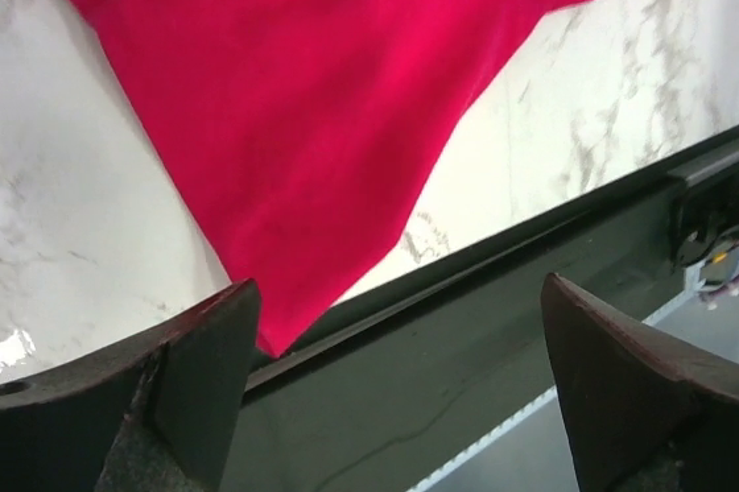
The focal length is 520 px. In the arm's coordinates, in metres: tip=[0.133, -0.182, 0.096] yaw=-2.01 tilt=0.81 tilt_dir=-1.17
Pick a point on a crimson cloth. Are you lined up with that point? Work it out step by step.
Crimson cloth: pixel (300, 54)
Spot straight below the gripper: (277, 219)
Error right in the picture ≈ 0.014 m
Error up in the picture ≈ 0.067 m
Picture right, in the arm's axes = (cos(yaw), sin(yaw)) = (cos(-2.01), sin(-2.01)) = (-0.425, -0.905)
Picture up, in the arm's axes = (-sin(yaw), cos(yaw)) = (0.905, -0.425)
Move = error right * picture right + error up * picture up = 0.014 * (-0.425, -0.905) + 0.067 * (0.905, -0.425) = (0.055, -0.041) m
Goal = tip + move = (0.133, -0.182) + (0.055, -0.041) = (0.188, -0.223) m
Distance to move = sqrt(0.055^2 + (-0.041)^2) = 0.069 m
Lined up (within 0.02 m)? 0.069 >= 0.02, so no
